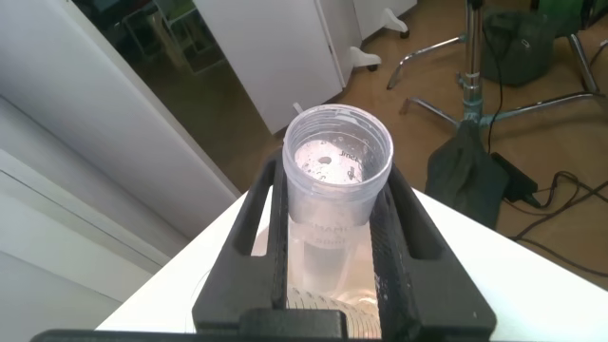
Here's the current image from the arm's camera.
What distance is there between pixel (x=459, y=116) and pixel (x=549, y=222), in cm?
around 49.7 centimetres
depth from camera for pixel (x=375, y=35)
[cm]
around 170.3 centimetres
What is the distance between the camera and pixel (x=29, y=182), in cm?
around 56.3 centimetres
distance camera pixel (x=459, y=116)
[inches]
around 45.9 inches
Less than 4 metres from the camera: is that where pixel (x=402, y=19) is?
yes
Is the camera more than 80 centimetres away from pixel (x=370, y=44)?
yes
